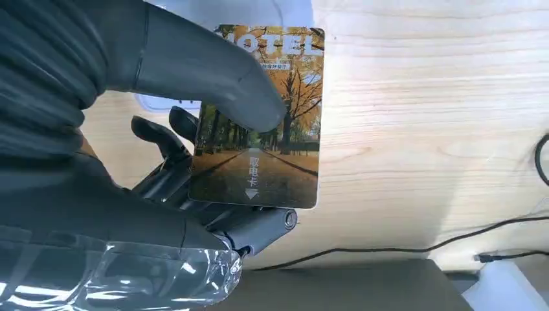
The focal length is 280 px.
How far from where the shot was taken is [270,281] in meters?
0.414

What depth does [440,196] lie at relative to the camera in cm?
37.1

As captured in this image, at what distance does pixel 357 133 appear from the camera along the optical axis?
0.295 metres

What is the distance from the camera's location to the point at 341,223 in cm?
39.0

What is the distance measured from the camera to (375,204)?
0.371m

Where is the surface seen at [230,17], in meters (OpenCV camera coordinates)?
(-0.034, -0.107, 0.214)

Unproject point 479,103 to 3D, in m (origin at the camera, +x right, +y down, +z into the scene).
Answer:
(0.207, -0.054, 0.280)

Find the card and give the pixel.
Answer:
(270,165)

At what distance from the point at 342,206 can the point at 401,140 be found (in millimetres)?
114

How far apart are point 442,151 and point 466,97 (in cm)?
7.0

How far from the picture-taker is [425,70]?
256mm

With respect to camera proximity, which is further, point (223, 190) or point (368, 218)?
point (368, 218)

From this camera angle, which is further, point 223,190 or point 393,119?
point 393,119

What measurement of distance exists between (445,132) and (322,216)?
0.581 feet

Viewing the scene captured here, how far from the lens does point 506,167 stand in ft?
1.126

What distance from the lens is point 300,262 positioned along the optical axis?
43.5 cm

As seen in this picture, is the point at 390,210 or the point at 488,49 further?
the point at 390,210

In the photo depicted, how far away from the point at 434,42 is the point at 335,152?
137 mm
